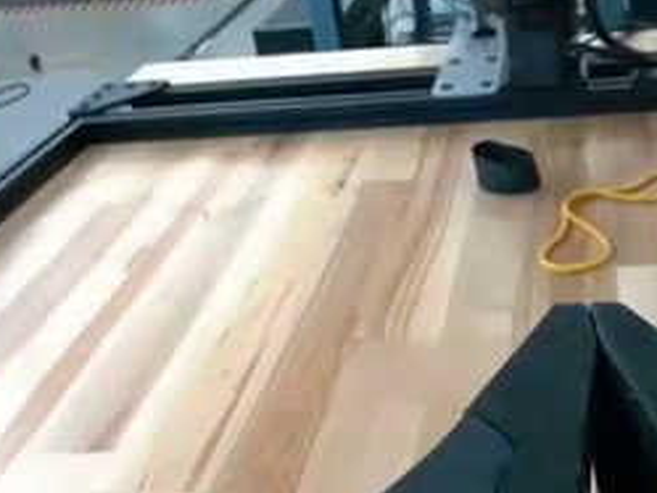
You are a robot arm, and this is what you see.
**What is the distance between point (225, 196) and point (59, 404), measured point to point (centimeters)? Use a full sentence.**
The distance from point (225, 196) to point (59, 404) is 20.3cm.

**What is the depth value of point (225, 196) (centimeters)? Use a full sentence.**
The depth of point (225, 196) is 60.4cm.

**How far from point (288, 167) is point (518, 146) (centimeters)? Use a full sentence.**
Point (288, 167) lies at a distance from point (518, 146) of about 16.3cm.

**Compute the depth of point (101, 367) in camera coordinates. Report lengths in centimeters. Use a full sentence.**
From the lens, point (101, 367) is about 46.3cm away.

